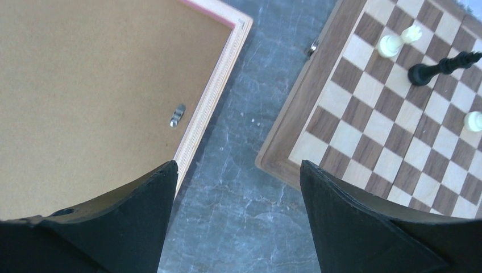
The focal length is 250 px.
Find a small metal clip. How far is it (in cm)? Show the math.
Location: (179, 110)
Opposite edges: (171, 127), (182, 104)
Size in the image = √((182 − 171)² + (127 − 104)²) = 25 px
Actual size ≈ 2.5 cm
Distance = focal length × actual size ÷ size in the image = 250 × 2.5 ÷ 25 = 25.0 cm
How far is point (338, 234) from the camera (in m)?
0.092
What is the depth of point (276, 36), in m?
0.273
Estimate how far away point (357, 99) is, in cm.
26.2
